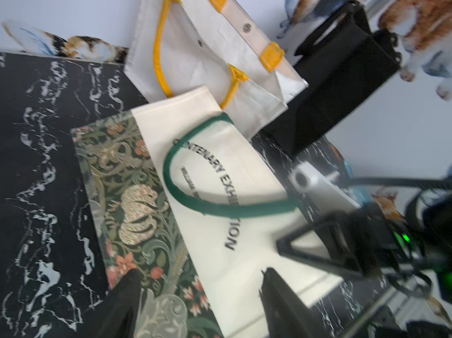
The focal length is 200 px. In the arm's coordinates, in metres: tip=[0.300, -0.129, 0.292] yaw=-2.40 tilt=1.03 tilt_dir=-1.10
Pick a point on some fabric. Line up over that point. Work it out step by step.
Fabric: pixel (140, 238)
Spot straight below the gripper: (149, 282)
Error right in the picture ≈ -0.015 m
Error up in the picture ≈ 0.042 m
Picture right, in the arm's axes = (cos(yaw), sin(yaw)) = (cos(-2.40), sin(-2.40)) = (-0.737, -0.675)
Picture up, in the arm's axes = (-sin(yaw), cos(yaw)) = (0.675, -0.737)
Move = error right × picture right + error up × picture up = -0.015 × (-0.737, -0.675) + 0.042 × (0.675, -0.737) = (0.039, -0.021) m
New position = tip + move = (0.300, -0.129) + (0.039, -0.021) = (0.339, -0.150) m
Distance to move = √(0.039² + (-0.021)²) = 0.044 m
Lined up before moving (within 0.02 m)? 0.044 ≥ 0.02, so no
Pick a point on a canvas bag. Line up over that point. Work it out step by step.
Canvas bag: pixel (196, 46)
Spot straight below the gripper: (149, 282)
Error right in the picture ≈ 0.027 m
Error up in the picture ≈ 0.323 m
Picture right, in the arm's axes = (cos(yaw), sin(yaw)) = (cos(-2.40), sin(-2.40)) = (-0.737, -0.675)
Picture up, in the arm's axes = (-sin(yaw), cos(yaw)) = (0.675, -0.737)
Move = error right × picture right + error up × picture up = 0.027 × (-0.737, -0.675) + 0.323 × (0.675, -0.737) = (0.198, -0.256) m
New position = tip + move = (0.300, -0.129) + (0.198, -0.256) = (0.498, -0.385) m
Distance to move = √(0.198² + (-0.256)²) = 0.324 m
Lined up before moving (within 0.02 m)? 0.324 ≥ 0.02, so no
